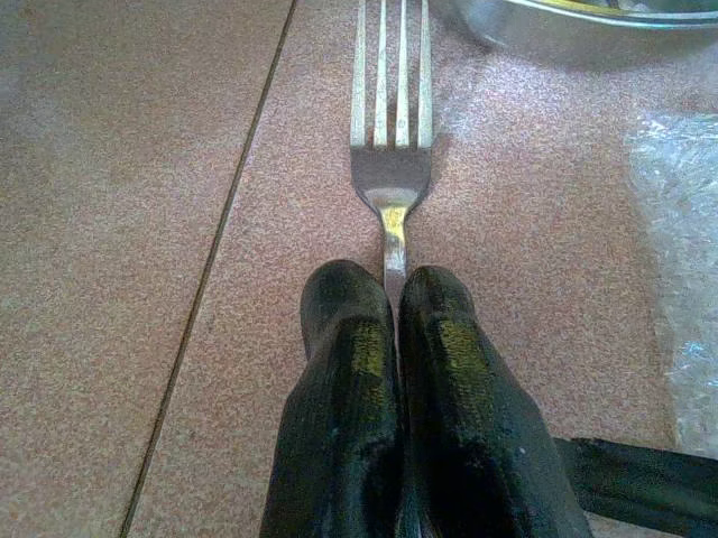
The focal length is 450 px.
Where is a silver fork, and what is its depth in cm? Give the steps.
Position in the image: (389, 176)
Endpoints: (351, 164), (430, 164)
Span in the image = 430 − 351 = 79 px
Physical span ≈ 2.2 cm
Depth = focal length × physical span / span in the image = 450 × 2.2 / 79 = 12.5 cm
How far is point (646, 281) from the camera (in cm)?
10.5
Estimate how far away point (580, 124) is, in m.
0.135
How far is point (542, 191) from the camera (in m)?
0.124
